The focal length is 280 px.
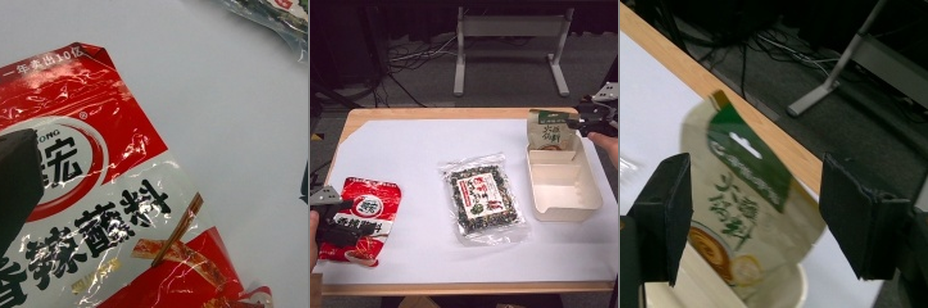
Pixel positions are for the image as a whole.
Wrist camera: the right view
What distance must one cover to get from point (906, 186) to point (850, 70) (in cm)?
92.4

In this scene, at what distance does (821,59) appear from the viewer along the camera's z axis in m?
2.003

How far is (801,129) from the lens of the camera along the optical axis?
151.1 centimetres

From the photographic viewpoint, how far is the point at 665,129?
1.164ft

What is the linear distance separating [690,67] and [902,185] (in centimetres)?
137.0

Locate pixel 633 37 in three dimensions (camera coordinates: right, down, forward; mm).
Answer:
(-242, -201, 450)

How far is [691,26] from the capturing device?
1669mm

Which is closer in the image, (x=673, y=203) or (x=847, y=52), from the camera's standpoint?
(x=673, y=203)

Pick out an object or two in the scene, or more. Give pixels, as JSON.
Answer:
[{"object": "green pouch", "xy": [743, 212]}]

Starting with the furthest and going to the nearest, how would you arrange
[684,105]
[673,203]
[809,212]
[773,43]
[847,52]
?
[773,43] > [847,52] > [684,105] > [809,212] > [673,203]

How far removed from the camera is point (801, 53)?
195.9cm

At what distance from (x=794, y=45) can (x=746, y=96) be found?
737 millimetres

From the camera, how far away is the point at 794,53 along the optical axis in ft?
6.345

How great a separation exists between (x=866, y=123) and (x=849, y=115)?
0.362ft

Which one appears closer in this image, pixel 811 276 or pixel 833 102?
pixel 811 276

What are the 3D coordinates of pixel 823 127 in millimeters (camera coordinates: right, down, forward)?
(261, -144, 1583)

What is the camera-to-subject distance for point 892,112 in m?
1.929

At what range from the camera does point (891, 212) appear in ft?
0.238
